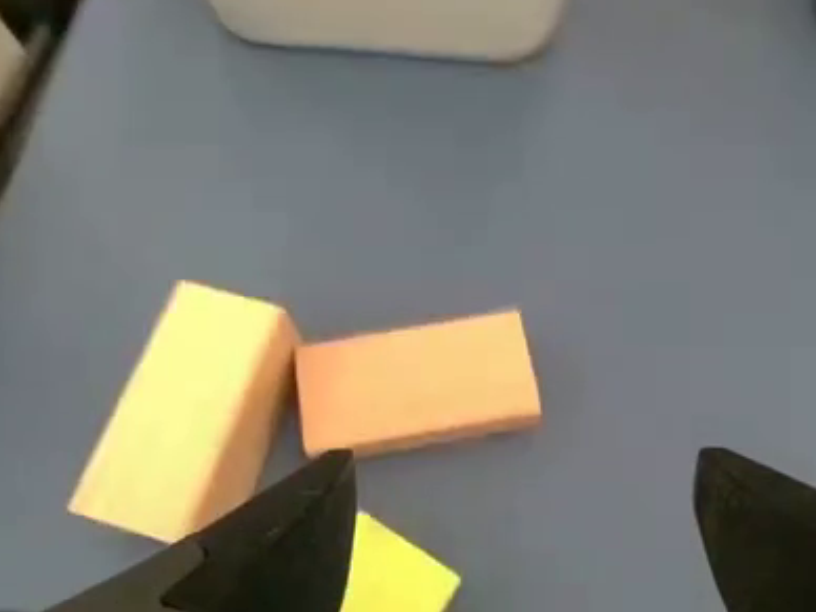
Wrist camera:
From this photo, how wide is the block located at (181, 451)? No need to be exact. -> approximately 36 millimeters
Need the block located at (181, 451)'s length. No need to be exact. -> approximately 59 millimeters
Give me the range from the camera to the yellow-green cube located at (400, 583). No need to be exact. -> approximately 154 millimeters
Find the depth of the block located at (181, 451). No need to be exact. -> approximately 152 millimeters
